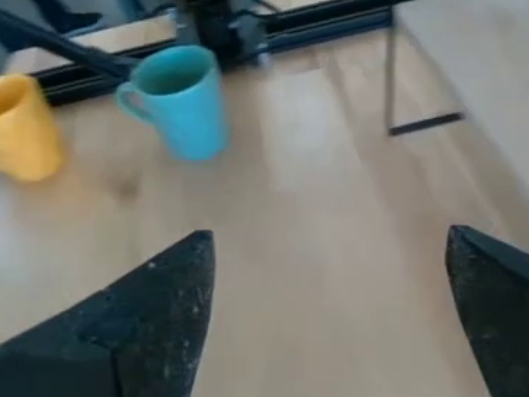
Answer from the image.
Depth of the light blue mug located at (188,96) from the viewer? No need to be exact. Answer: around 46 cm
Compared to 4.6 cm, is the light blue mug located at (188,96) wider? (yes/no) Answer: yes
